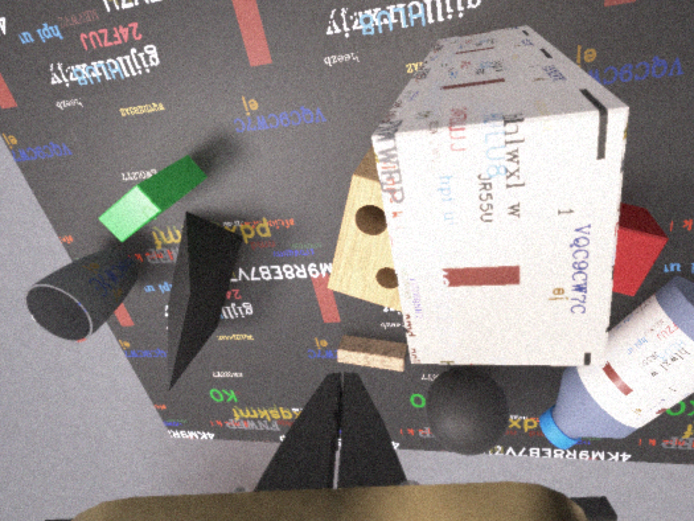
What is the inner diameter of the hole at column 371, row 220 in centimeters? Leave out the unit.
2
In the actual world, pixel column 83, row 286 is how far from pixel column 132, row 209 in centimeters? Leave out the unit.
10
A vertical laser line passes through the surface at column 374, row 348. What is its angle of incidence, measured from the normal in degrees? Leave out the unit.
88
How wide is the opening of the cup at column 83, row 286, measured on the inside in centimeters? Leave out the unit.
5
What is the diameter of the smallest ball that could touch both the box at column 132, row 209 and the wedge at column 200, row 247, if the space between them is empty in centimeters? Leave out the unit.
1
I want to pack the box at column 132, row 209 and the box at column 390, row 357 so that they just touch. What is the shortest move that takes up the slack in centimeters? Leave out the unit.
17
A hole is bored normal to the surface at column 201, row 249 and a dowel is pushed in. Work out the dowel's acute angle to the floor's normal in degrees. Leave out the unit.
90
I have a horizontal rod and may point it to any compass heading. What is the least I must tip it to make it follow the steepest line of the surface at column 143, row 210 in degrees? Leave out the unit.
1
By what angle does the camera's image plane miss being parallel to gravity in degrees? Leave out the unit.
55
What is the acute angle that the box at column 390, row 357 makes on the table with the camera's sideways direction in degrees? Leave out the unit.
1
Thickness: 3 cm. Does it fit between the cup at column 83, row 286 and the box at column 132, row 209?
yes
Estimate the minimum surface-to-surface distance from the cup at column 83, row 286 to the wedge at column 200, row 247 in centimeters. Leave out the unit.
3
